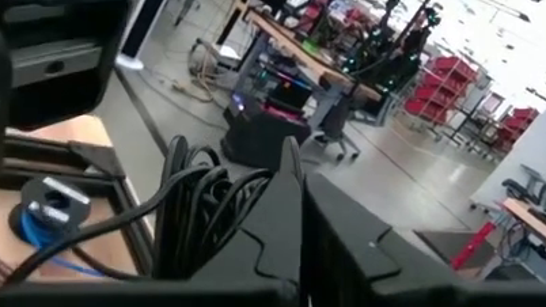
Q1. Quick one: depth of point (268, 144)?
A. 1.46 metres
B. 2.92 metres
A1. B

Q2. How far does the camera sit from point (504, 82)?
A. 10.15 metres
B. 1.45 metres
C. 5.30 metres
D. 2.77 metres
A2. C

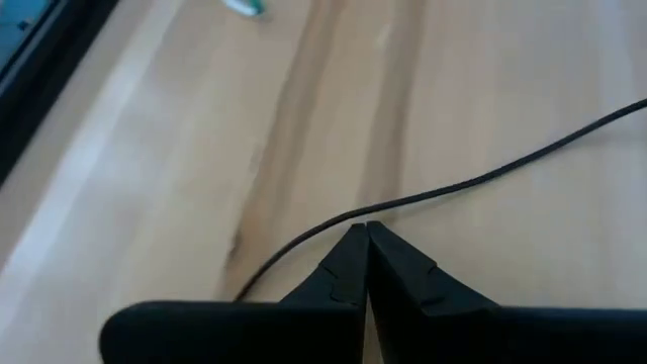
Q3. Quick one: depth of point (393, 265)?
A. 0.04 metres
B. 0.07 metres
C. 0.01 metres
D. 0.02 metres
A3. B

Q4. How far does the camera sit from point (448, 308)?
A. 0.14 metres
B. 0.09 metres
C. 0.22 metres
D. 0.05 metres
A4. D

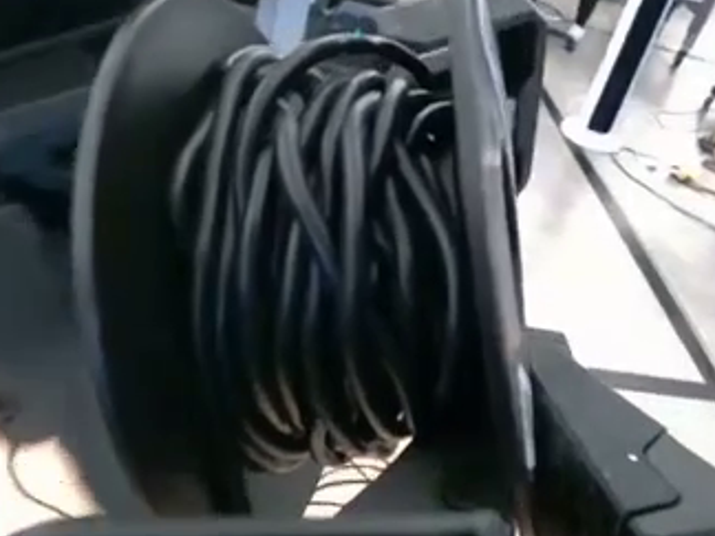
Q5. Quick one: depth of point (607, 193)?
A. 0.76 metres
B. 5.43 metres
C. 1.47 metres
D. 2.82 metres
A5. D

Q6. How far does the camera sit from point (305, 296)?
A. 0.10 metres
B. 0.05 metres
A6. A

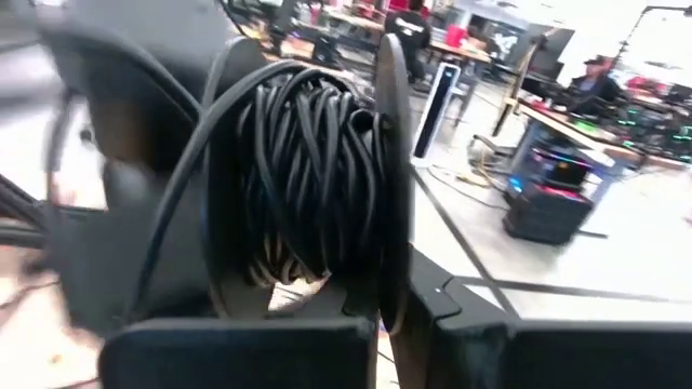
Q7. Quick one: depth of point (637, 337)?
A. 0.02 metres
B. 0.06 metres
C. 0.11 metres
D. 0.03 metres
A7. D

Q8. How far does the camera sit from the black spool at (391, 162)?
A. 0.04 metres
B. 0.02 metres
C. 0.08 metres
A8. C

